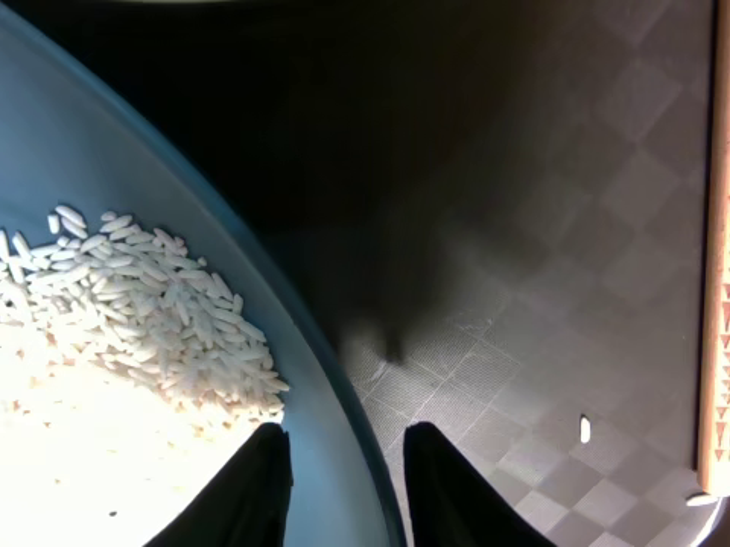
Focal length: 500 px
**Question:** How far would I have to move to get from the point at 306,476 to the point at 126,213 in a straight line? In centimeters, please. Tell me briefly.
**Answer:** Measured in 3D, the distance from the point at 306,476 to the point at 126,213 is 6.6cm.

**Question:** What distance separates the point at 306,476 from the camera? In centimeters, please. Tell me briefly.
**Answer:** The point at 306,476 is at a depth of 10.6cm.

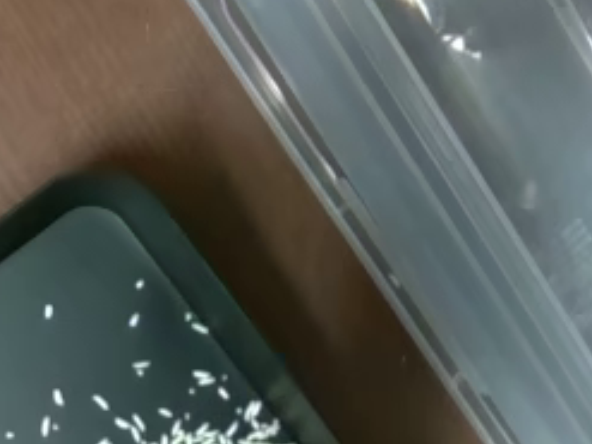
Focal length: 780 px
**Question:** How far would I have to move to get from the point at 156,193 to the point at 518,366 in a straight line? In centimeters, please. Tell me briefly.
**Answer:** Measured in 3D, the distance from the point at 156,193 to the point at 518,366 is 14.1cm.

**Question:** What distance separates the point at 449,265 from the camera? In centimeters, please. Tell me briefly.
**Answer:** The point at 449,265 is at a depth of 26.9cm.

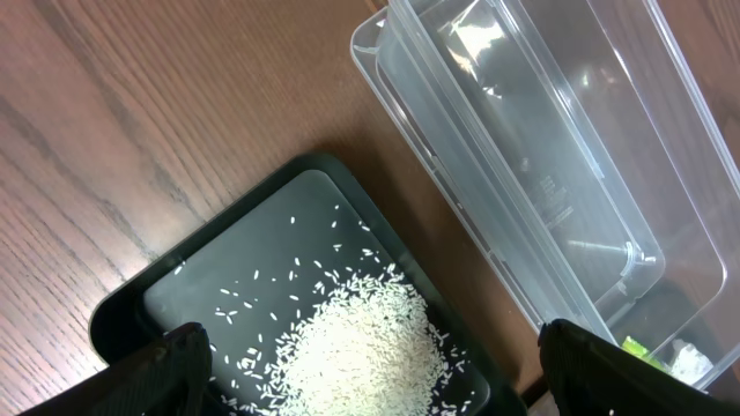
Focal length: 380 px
**Question:** How far would I have to move to get from the point at 560,357 to the point at 480,306 in a straight line? In centimeters, please. Tell me briefly.
**Answer:** Measured in 3D, the distance from the point at 560,357 to the point at 480,306 is 23.9cm.

**Question:** What distance separates the point at 19,110 from the camera? In centimeters, please. Tell me briefly.
**Answer:** The point at 19,110 is at a depth of 24.5cm.

